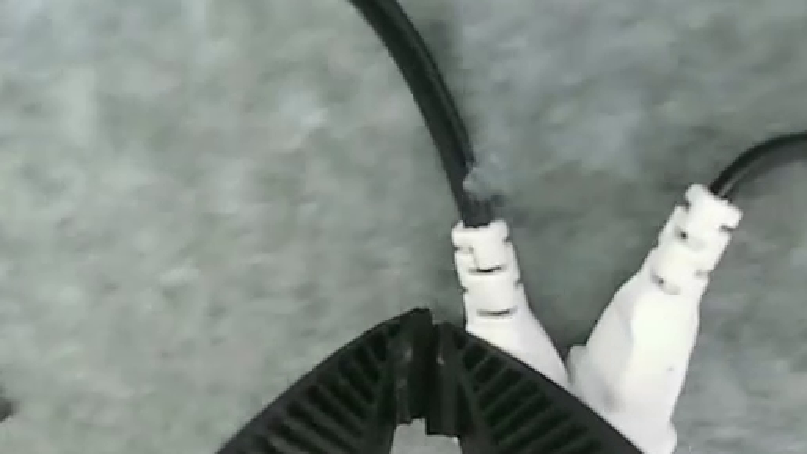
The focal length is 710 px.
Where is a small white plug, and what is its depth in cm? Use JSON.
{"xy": [500, 318], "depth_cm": 11.3}
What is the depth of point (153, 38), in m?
0.10
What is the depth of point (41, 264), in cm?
12.3
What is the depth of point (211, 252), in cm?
12.0
